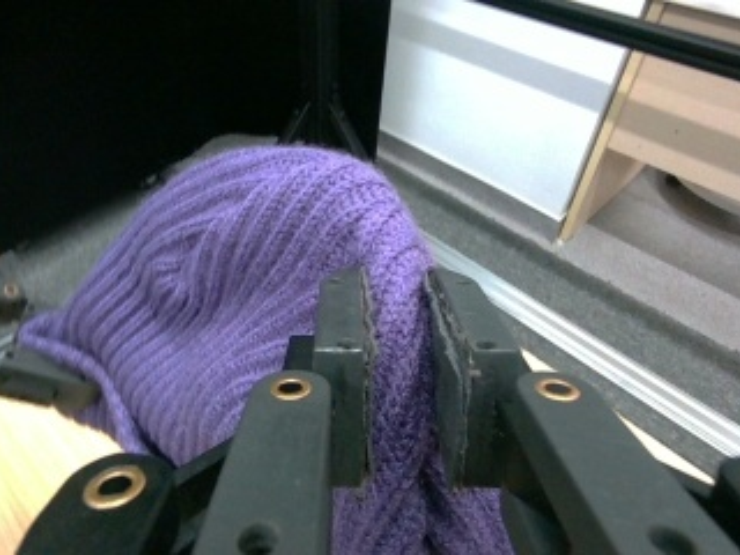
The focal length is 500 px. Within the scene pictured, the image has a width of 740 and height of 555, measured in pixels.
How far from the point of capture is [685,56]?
0.820m

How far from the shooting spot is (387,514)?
0.308 feet

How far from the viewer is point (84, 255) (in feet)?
4.844

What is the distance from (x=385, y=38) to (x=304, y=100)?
0.305 meters

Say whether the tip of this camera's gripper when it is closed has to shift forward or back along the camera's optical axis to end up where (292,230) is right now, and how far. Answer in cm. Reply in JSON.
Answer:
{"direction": "forward", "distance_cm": 2.6}

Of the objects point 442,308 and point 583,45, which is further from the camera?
point 583,45

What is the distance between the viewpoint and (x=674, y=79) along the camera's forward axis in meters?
1.123

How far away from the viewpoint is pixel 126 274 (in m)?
0.191

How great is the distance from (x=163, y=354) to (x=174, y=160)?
5.506 ft

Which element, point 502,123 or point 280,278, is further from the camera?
point 502,123

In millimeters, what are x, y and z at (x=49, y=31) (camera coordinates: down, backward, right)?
(-598, -1184, -778)

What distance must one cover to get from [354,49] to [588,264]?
884 millimetres

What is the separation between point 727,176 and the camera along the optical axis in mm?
1148

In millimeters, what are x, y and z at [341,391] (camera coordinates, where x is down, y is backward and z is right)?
(17, -77, -4)

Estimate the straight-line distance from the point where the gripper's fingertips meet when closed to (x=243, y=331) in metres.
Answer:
0.061

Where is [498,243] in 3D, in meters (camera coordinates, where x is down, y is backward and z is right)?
(-0.100, -1.518, 0.382)

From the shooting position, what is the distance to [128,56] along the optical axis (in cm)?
136.7

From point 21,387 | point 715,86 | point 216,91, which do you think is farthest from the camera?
point 216,91

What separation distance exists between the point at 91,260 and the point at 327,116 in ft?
2.688

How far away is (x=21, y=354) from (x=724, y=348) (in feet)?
4.861

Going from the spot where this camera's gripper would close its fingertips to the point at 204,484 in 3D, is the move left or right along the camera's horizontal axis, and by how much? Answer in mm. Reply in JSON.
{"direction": "left", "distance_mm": 26}

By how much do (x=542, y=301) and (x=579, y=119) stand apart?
0.479m

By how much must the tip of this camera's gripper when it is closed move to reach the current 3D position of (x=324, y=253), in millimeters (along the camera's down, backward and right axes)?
(-13, -16, -17)

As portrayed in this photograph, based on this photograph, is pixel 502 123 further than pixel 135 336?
Yes

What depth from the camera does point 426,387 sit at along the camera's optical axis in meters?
0.096

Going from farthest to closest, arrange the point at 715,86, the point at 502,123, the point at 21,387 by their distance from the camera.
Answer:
1. the point at 502,123
2. the point at 715,86
3. the point at 21,387

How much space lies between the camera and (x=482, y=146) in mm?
1549
